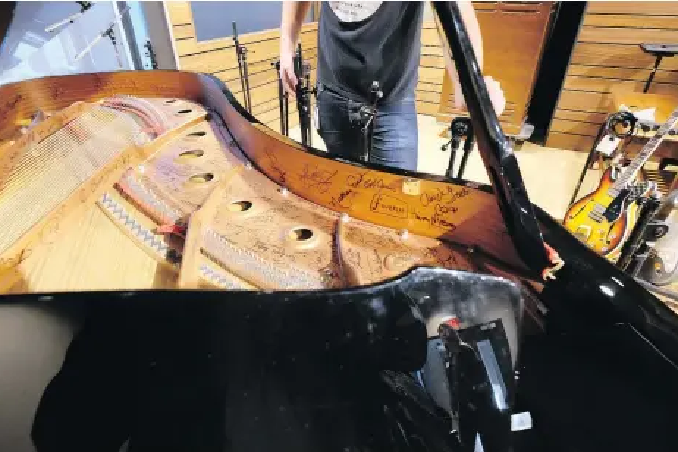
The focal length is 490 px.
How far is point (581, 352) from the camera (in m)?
0.983
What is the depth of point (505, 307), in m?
0.993
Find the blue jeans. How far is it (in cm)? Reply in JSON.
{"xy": [383, 129], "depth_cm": 188.2}
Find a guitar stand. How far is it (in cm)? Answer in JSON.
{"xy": [643, 251], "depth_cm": 202.0}
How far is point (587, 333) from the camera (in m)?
0.988
